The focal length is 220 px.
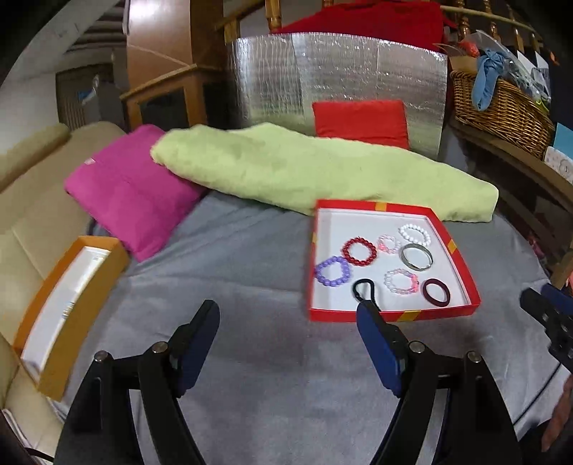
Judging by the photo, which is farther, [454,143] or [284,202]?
[454,143]

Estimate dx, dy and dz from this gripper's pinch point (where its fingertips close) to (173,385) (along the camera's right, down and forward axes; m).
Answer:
(-0.039, 0.014, -0.073)

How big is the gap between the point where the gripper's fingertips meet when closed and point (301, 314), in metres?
0.17

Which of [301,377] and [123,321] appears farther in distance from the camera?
[123,321]

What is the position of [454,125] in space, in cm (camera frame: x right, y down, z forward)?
(77.2, -55.3, 66.9)

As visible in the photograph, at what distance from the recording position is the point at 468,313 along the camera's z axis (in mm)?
233

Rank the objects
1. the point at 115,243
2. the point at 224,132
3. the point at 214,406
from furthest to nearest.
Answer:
1. the point at 224,132
2. the point at 115,243
3. the point at 214,406

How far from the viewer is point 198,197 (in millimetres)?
512

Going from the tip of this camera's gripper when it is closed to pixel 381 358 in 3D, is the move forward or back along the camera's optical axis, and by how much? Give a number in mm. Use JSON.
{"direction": "back", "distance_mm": 54}

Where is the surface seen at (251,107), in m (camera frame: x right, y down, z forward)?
(-0.160, -0.643, 0.872)

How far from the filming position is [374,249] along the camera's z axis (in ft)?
1.16

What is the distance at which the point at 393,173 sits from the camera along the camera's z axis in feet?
1.50

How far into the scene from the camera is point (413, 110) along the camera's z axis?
0.73 meters

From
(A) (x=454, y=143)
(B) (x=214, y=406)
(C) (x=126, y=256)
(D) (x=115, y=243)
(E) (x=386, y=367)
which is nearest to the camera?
(E) (x=386, y=367)

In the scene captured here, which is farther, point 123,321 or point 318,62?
point 318,62

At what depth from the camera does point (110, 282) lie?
0.33 meters

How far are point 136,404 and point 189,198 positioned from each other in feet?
1.47

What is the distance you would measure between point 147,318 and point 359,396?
313mm

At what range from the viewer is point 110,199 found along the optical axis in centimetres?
37.2

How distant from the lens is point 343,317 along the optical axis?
0.852ft

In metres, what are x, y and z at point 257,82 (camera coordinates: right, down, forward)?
(-0.127, -0.735, 0.782)

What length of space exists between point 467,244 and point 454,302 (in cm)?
19.5

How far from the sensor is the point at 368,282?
0.31 meters

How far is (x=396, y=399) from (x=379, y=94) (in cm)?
104.3

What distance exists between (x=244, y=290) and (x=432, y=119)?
104.6 cm

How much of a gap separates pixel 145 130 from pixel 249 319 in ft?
2.13

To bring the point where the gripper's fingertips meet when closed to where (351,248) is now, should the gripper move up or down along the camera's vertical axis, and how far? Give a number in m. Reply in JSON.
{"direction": "up", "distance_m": 0.030}
